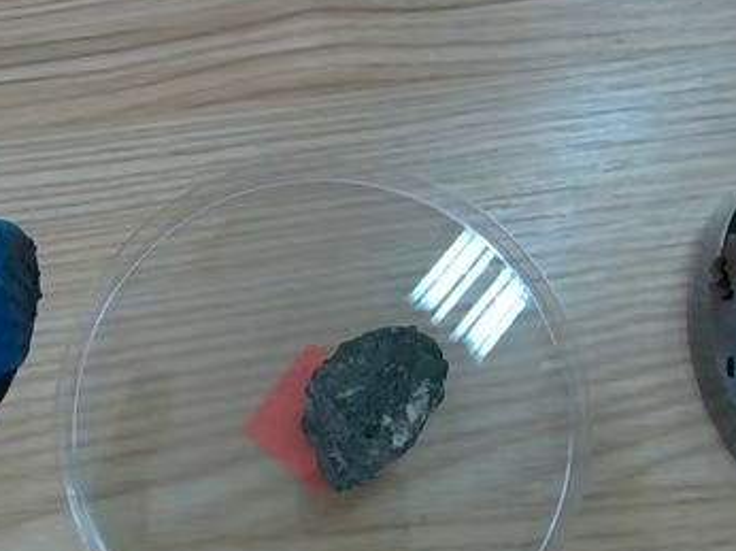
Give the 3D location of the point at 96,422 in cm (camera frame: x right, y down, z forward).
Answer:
(-5.2, 2.8, 15.7)

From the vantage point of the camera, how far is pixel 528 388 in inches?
6.40

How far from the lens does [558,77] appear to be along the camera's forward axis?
0.603 feet

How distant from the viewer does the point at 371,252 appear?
0.170 meters

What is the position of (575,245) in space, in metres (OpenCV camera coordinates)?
(0.041, -0.006, 0.172)

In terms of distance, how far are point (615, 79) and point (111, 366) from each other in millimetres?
122

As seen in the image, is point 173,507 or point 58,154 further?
point 58,154

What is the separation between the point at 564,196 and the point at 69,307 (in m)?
0.103

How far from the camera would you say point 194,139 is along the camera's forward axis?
176mm

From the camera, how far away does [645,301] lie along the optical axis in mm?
169

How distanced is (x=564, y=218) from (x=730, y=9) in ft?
0.213

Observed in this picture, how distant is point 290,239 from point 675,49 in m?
0.095

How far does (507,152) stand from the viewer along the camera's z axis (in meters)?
0.178

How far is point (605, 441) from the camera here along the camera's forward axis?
0.525ft

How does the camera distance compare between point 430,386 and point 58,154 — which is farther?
point 58,154

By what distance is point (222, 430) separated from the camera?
6.20 inches

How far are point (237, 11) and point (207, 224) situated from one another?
2.04 inches

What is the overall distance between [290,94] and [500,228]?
0.175 ft

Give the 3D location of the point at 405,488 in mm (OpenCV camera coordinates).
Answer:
(7, 39, 156)

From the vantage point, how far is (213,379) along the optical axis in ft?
0.526

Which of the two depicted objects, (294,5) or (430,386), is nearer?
(430,386)
